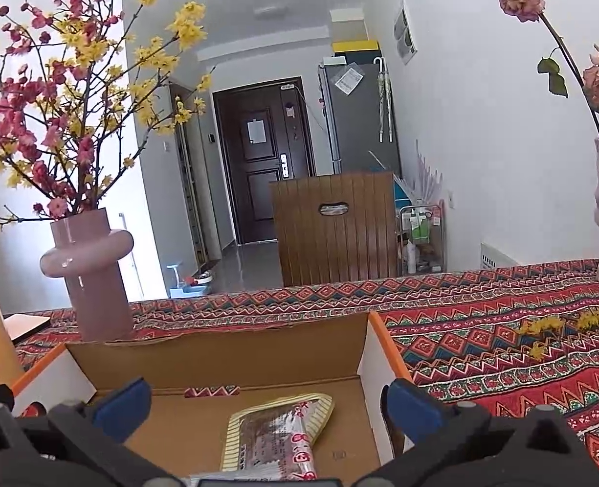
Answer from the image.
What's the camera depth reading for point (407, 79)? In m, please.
About 2.20 meters.
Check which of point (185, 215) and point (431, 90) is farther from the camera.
Point (185, 215).
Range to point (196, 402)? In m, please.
About 0.31 meters.
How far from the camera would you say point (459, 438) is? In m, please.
About 0.07 meters.
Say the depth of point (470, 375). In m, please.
About 0.31 meters.
